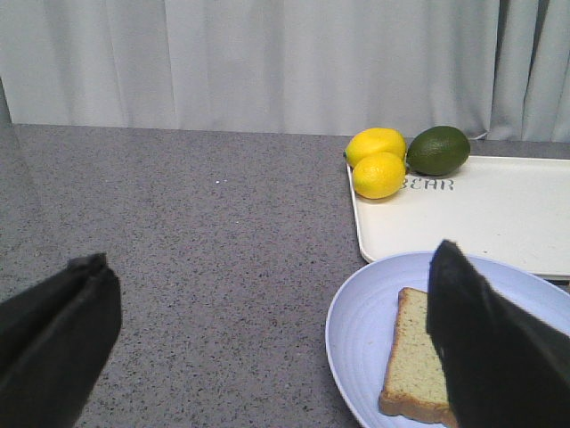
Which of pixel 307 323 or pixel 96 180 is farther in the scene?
pixel 96 180

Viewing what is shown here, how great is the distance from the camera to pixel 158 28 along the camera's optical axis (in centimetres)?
67.2

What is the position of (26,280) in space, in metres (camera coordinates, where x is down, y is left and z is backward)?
(0.083, 0.250, -0.424)

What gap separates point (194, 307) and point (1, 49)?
0.588 metres

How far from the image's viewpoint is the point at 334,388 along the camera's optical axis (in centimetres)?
32.8

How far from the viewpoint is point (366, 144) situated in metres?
0.585

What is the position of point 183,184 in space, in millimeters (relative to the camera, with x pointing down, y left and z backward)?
(-14, 140, -596)

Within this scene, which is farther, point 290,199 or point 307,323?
point 290,199

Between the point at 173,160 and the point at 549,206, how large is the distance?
513mm

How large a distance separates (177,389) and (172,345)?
42 mm

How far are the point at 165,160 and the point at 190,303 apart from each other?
310 mm

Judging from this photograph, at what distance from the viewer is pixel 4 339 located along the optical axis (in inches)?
2.55

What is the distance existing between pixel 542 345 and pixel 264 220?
1.493 feet

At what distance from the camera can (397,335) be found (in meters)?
0.341

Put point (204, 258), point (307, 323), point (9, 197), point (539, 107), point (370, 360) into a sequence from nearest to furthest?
point (370, 360), point (307, 323), point (204, 258), point (9, 197), point (539, 107)

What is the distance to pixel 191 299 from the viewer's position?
40.4 centimetres

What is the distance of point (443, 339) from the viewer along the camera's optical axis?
3.73 inches

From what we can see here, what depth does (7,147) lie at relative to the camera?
686 millimetres

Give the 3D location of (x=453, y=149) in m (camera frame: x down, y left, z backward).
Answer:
(-0.060, -0.223, -0.583)

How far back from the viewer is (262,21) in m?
0.664

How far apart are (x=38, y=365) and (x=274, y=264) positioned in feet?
1.255

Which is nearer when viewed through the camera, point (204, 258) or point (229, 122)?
point (204, 258)

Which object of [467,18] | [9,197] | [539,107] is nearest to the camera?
[9,197]
